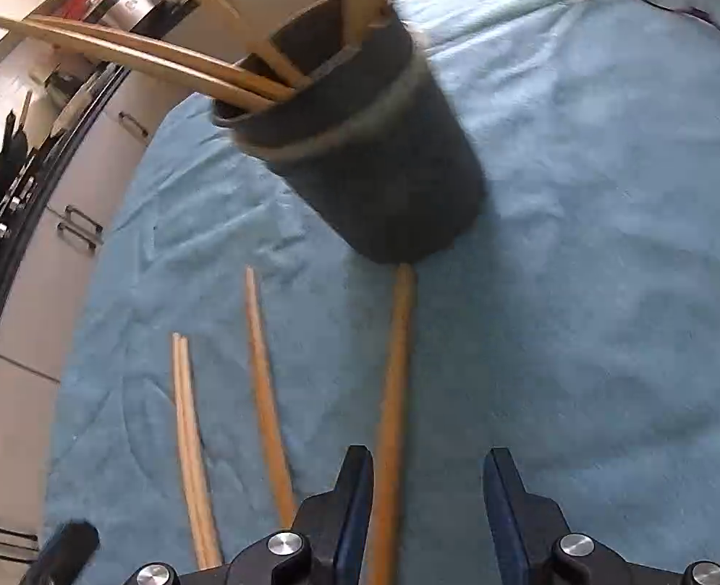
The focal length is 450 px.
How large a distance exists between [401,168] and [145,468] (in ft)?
0.75

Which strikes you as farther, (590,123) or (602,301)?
(590,123)

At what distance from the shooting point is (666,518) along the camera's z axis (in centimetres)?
9.7

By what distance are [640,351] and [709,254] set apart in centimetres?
4.9

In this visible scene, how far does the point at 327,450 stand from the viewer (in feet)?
0.57

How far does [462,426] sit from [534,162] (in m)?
0.12

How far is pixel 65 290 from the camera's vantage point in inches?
36.61

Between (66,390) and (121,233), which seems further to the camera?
(121,233)

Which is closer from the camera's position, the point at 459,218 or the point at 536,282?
the point at 536,282

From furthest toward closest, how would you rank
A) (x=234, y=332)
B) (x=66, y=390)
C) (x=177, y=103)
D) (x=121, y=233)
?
(x=177, y=103) → (x=121, y=233) → (x=66, y=390) → (x=234, y=332)

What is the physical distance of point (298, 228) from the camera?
0.25 metres

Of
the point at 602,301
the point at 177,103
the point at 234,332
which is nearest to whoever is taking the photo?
the point at 602,301

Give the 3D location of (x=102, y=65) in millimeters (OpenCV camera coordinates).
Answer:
(-979, -860, 1291)

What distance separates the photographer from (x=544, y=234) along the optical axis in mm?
168

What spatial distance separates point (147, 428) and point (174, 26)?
4.955 feet

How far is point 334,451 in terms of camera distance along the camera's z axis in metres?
0.17

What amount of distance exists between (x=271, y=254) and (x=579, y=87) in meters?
0.20

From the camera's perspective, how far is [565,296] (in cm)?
15.2

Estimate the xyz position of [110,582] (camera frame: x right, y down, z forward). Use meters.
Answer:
(-0.177, 0.182, 0.215)

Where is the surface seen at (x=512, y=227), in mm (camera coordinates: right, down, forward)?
(63, -28, 178)

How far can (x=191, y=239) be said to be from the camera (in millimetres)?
325

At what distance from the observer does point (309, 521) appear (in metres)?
0.08

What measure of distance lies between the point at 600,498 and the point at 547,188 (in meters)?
0.13
